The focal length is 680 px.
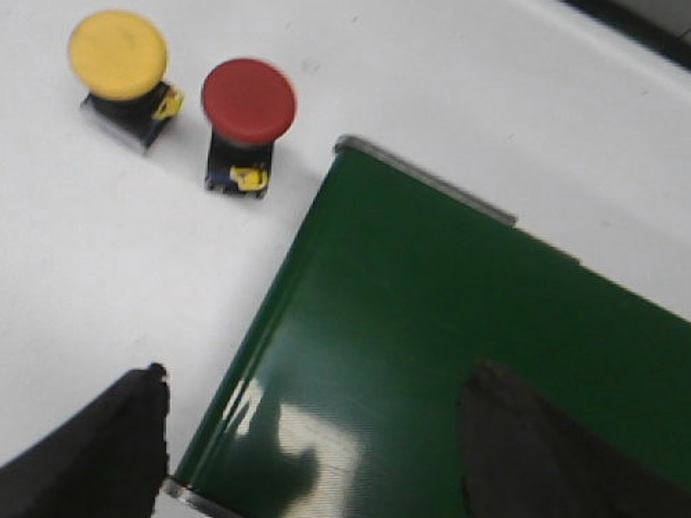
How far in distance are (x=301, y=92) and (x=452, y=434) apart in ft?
0.63

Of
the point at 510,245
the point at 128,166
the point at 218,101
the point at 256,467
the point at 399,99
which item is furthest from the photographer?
the point at 399,99

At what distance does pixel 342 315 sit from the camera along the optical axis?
0.27m

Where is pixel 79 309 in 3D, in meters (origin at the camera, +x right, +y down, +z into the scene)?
(-0.123, 0.023, 0.311)

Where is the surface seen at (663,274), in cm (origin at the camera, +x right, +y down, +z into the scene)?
(17.4, 0.9, 38.3)

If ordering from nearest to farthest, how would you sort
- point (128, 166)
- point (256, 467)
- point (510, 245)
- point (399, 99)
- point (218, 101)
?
point (256, 467) → point (218, 101) → point (510, 245) → point (128, 166) → point (399, 99)

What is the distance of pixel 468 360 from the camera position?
0.28 m

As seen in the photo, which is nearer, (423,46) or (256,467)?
(256,467)

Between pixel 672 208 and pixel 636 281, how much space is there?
5.1 cm

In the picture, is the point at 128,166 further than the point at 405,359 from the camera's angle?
Yes

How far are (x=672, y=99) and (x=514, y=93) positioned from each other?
99 millimetres

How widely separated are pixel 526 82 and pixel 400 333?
19.4 centimetres

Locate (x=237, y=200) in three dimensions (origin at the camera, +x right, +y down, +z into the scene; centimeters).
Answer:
(-5.4, -2.9, 33.9)

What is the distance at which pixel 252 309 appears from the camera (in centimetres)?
32.8

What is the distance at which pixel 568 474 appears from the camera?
0.08 m

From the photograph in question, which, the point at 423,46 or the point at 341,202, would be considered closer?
the point at 341,202

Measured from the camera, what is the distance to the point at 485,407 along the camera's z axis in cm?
10.7

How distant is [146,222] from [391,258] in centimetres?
12.7

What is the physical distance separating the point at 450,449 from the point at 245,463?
0.08m

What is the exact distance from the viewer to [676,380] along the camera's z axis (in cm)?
29.4

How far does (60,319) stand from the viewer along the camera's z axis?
309 mm

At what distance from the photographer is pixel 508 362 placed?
0.915 ft

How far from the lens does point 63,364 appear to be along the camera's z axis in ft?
1.00
